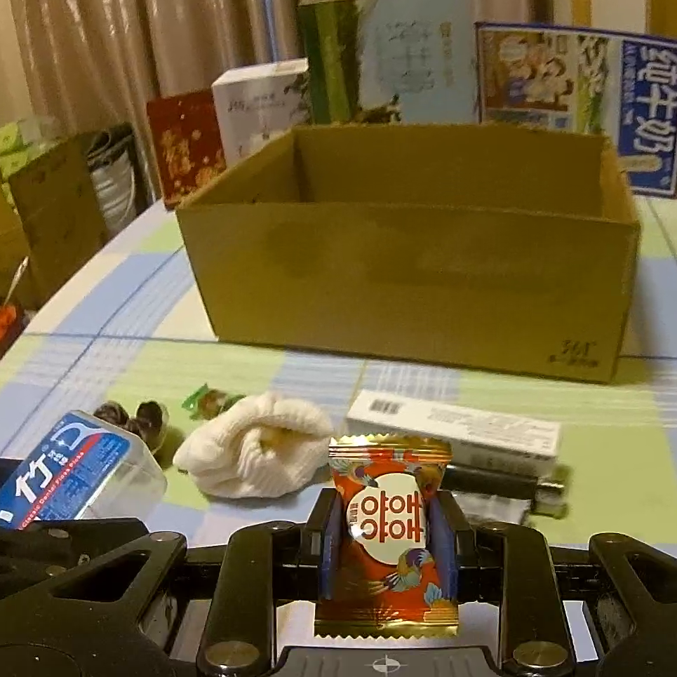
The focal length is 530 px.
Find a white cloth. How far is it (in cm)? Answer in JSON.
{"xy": [267, 444], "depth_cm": 29.9}
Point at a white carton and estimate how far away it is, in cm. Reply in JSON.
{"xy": [264, 99], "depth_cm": 59.4}
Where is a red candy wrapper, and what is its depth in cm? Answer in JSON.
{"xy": [388, 479], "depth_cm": 13.7}
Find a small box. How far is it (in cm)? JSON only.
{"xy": [490, 247], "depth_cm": 31.9}
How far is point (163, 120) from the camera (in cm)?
62.3
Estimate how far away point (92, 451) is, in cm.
18.9
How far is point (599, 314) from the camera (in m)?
0.329
